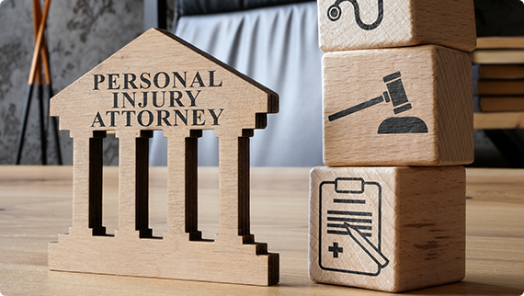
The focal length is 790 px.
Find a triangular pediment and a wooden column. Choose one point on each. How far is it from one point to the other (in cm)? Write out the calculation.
Triangular pediment: at (163, 91), depth ≈ 32.6 cm
Wooden column: at (182, 183), depth ≈ 32.2 cm
Difference across the image ≈ 3.9 cm
Depth difference = 32.6 - 32.2 = 0.4 cm
Straight-line distance = √(difference across the image² + depth difference²) = √(3.9² + 0.4²) = 3.9 cm
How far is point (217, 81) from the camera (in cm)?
31.8
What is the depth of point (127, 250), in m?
0.327
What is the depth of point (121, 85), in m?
0.332
